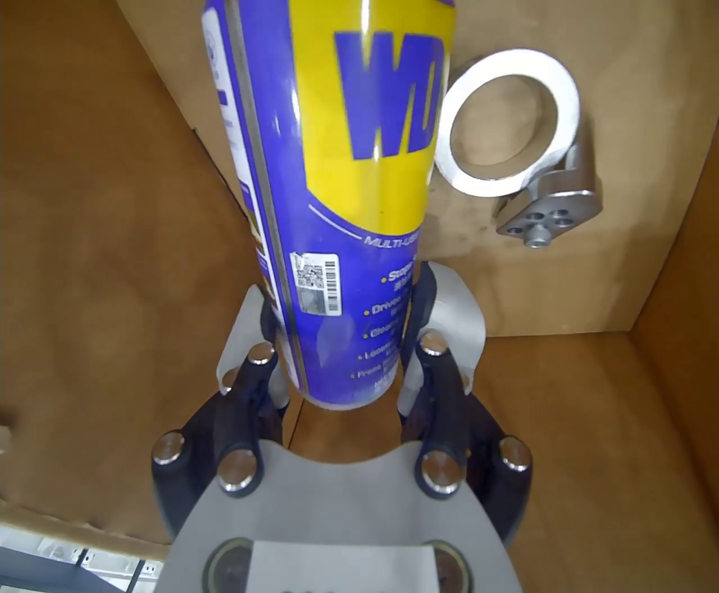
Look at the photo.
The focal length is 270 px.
Between the surface at (124, 532) and the surface at (522, 287), the object deeper in the scene is the surface at (522, 287).
Looking through the camera, the surface at (500, 32) is about 8.2 cm away.
The depth at the surface at (206, 78) is 11.2 cm.
